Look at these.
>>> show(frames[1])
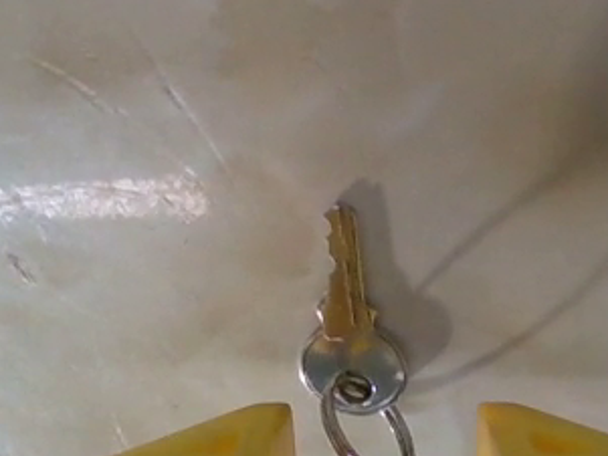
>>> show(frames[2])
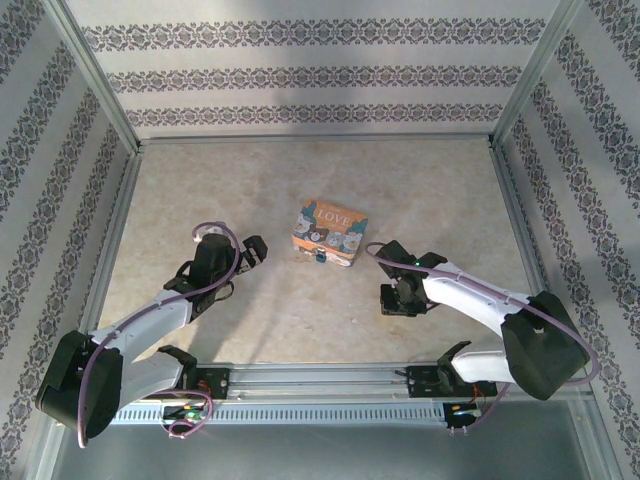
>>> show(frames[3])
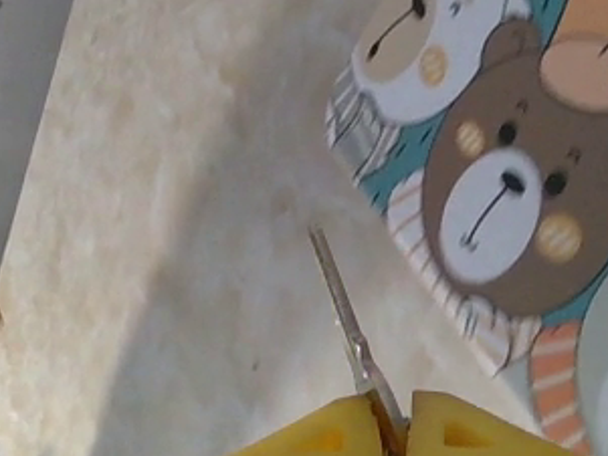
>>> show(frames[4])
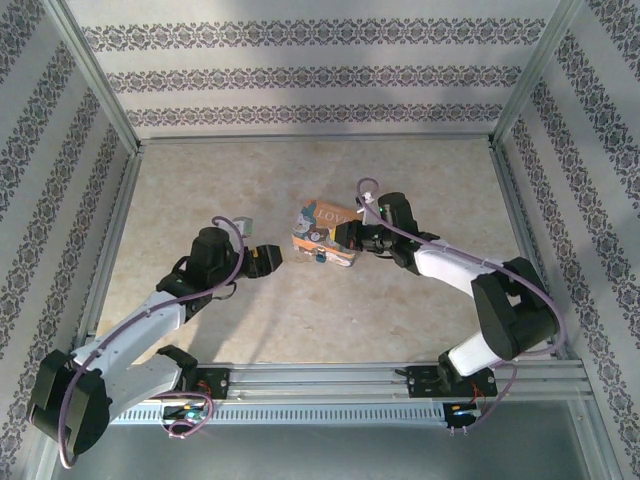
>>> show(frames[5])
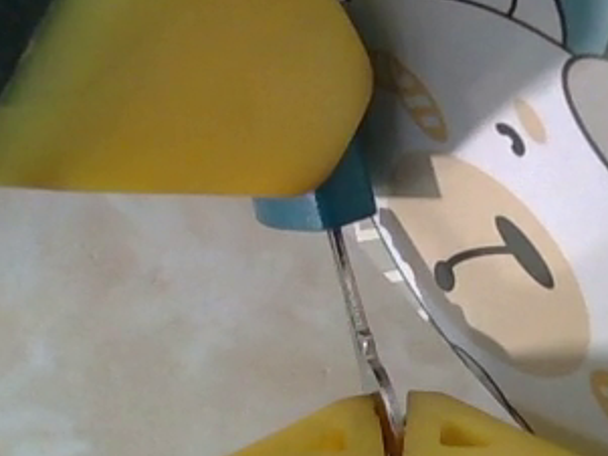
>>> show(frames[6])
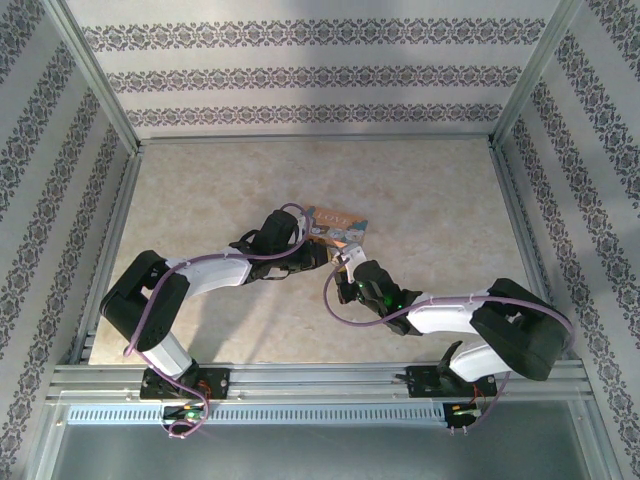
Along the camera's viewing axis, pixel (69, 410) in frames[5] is 6.5 inches out.
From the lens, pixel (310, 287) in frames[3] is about 12.5 inches away.
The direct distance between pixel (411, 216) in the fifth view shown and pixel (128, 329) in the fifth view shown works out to 3.8 inches.
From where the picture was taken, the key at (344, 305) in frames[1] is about 4.0 inches away.
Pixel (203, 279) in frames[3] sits 15.3 inches from the camera.
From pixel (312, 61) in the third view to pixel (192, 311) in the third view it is 5.4 inches.
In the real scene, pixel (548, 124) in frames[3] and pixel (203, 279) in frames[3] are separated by 10.6 inches, point to point.
